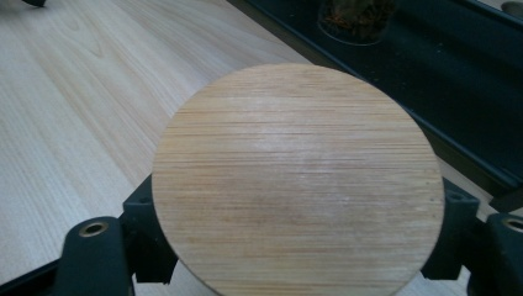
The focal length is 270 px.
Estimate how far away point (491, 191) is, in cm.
17.4
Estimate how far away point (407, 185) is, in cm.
5.6
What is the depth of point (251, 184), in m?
0.06
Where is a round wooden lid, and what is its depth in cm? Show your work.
Pixel: (299, 188)
Edges: (153, 180), (440, 180)
Apparent size = 440 - 153 = 287 px
Actual size ≈ 6.1 cm
Depth = focal length · actual size / apparent size = 270 · 6.1 / 287 = 5.7 cm
